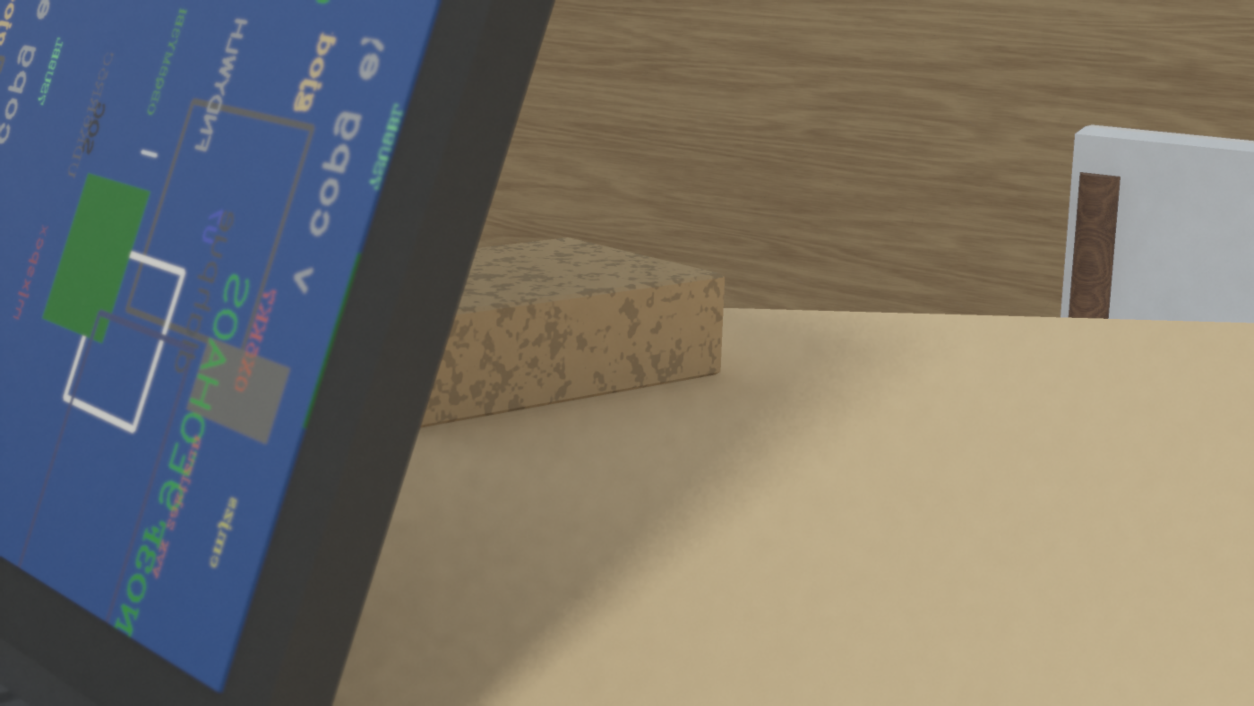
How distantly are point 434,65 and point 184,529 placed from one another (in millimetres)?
61

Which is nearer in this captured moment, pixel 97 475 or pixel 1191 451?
pixel 97 475

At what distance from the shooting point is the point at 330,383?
238mm

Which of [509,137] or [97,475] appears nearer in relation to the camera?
[509,137]

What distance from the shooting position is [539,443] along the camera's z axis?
420 mm

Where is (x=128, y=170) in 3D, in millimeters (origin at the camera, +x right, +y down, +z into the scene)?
(-63, -23, 280)

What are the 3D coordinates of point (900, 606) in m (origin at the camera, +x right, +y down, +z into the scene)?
(0.042, 0.039, 0.336)

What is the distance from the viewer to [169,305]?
265mm

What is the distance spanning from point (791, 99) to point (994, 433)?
2.377m

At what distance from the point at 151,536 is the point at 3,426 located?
44mm

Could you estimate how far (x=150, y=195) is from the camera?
0.275 metres

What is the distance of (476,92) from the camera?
0.234m

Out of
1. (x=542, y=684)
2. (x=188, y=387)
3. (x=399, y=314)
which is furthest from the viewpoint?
(x=542, y=684)

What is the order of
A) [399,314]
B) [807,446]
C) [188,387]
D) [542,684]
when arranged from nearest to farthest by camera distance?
[399,314] → [188,387] → [542,684] → [807,446]

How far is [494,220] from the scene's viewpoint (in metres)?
3.070

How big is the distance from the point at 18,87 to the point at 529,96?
8.900ft

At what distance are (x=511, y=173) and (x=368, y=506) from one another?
282.2 centimetres

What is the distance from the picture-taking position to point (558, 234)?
3.016 m

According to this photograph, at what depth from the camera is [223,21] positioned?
27.2 centimetres

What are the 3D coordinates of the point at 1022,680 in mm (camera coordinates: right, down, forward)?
(55, 46, 307)

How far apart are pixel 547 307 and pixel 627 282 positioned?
25mm

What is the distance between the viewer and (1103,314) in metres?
1.478

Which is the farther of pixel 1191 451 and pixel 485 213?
pixel 1191 451
